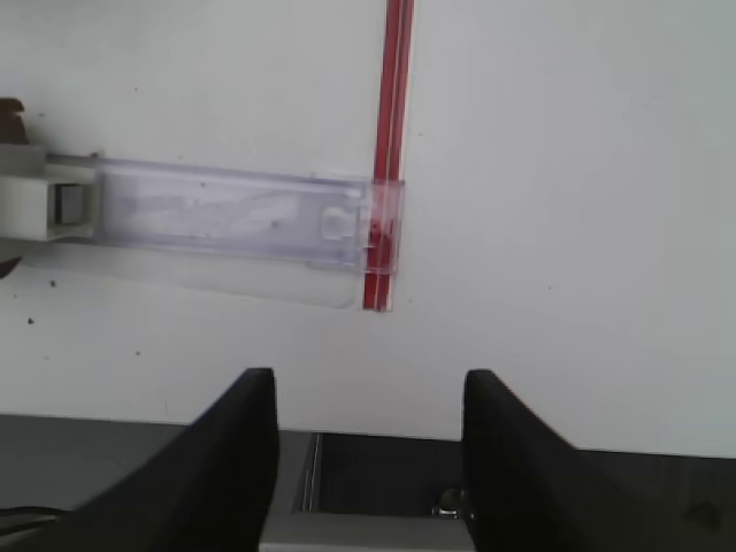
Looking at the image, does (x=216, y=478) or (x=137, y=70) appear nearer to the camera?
(x=216, y=478)

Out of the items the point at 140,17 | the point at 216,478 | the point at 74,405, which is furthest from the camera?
the point at 74,405

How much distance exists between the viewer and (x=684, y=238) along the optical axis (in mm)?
239

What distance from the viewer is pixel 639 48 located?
0.741ft

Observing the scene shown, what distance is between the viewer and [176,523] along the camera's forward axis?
6.5cm

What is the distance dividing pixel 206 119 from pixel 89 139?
1.77 inches

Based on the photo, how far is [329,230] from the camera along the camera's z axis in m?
0.227

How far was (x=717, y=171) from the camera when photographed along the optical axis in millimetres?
236

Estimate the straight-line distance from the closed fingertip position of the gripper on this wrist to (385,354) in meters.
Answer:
0.119

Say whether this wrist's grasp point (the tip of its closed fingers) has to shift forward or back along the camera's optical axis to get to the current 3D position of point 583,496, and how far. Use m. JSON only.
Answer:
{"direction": "back", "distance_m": 0.047}

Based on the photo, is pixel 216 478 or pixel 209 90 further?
pixel 209 90

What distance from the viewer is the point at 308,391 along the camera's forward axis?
0.340 ft

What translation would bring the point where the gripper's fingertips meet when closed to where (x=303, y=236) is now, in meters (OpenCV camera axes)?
(-0.027, -0.042, 0.107)

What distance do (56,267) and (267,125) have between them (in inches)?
3.92

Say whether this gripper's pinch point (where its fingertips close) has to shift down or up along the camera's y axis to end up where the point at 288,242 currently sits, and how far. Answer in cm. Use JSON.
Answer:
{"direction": "up", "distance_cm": 4.0}

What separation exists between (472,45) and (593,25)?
1.94 inches

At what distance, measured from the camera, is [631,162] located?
23.3 cm

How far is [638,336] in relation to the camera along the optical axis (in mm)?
245

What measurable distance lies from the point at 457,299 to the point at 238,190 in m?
0.100

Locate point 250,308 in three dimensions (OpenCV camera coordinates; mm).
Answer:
(-50, 21, 230)

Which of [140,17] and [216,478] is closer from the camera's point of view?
[216,478]

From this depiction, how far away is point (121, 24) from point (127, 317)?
11.2 centimetres

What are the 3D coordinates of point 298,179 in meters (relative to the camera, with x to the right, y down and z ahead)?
(-0.029, -0.031, 0.223)

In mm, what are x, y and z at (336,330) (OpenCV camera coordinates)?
(-15, 30, 234)

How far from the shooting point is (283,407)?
0.778 ft

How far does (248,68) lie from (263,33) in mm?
14

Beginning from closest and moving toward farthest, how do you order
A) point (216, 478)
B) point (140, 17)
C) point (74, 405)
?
point (216, 478)
point (140, 17)
point (74, 405)
